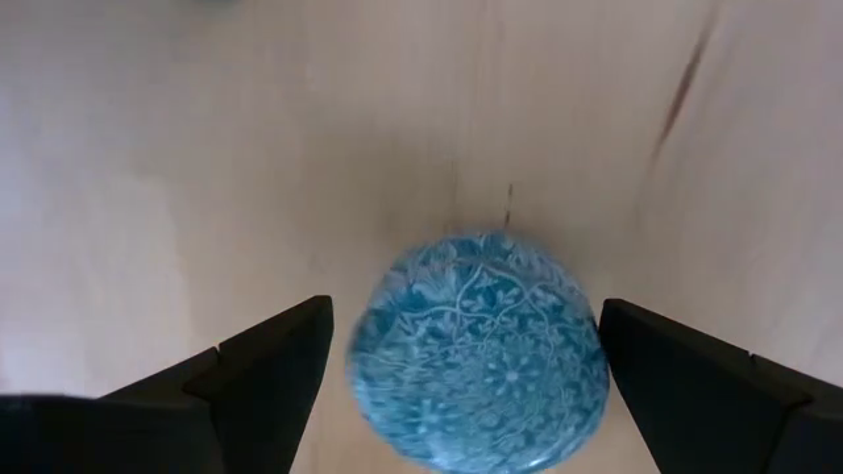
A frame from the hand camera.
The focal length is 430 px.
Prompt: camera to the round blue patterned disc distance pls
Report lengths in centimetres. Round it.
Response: 9

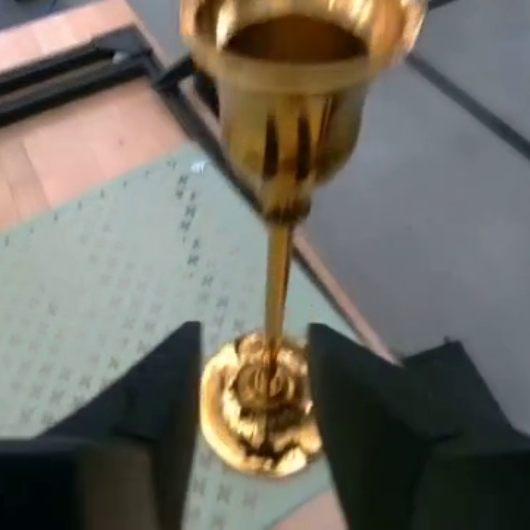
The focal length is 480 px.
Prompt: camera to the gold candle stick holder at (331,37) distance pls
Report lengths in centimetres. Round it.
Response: 7

